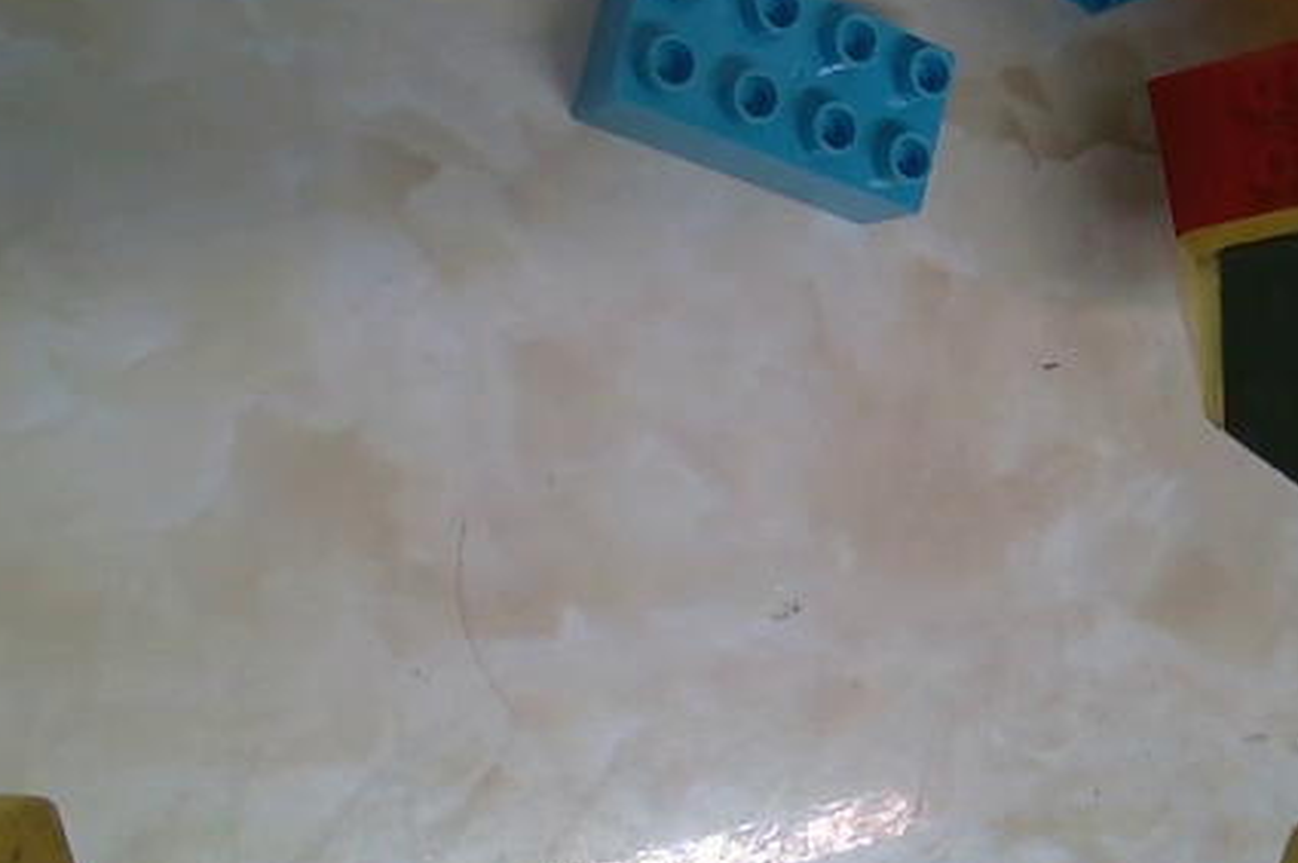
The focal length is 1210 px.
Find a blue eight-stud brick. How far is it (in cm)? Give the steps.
Position in the image: (769, 68)
Edges: (598, 12), (937, 137)
Apparent size = sqrt((937 - 598)**2 + (137 - 12)**2) = 361 px
Actual size ~ 6.5 cm
Depth = focal length * actual size / apparent size = 1210 * 6.5 / 361 = 21.8 cm
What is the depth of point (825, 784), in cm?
24.3
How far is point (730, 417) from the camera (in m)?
0.230
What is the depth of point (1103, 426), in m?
0.267
